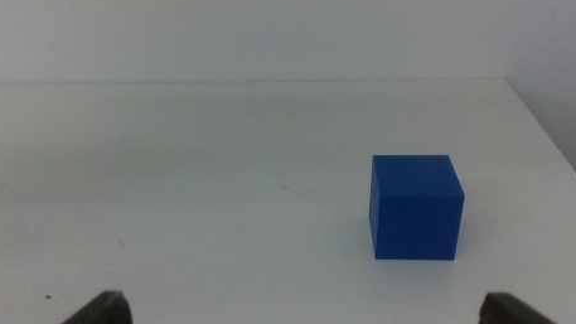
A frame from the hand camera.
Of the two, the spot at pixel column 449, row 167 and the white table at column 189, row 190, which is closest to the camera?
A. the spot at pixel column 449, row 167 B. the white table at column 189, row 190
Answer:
A
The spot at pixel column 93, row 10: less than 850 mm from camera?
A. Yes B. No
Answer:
A
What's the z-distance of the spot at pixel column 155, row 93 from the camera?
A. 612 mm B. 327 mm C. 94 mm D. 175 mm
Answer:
A
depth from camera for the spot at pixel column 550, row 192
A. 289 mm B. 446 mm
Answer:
B
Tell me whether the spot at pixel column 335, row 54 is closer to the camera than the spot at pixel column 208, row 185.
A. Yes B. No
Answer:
B
